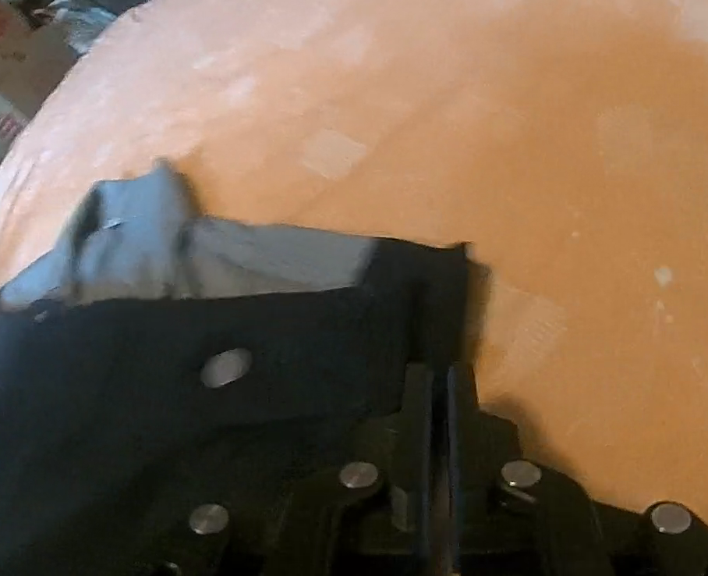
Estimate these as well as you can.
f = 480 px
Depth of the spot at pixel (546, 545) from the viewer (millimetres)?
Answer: 63 millimetres
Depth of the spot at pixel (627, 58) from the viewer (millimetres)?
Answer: 179 millimetres
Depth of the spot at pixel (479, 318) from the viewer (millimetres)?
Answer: 163 millimetres
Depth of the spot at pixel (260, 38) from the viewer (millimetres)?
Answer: 419 millimetres
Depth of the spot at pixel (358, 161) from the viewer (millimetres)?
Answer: 248 millimetres
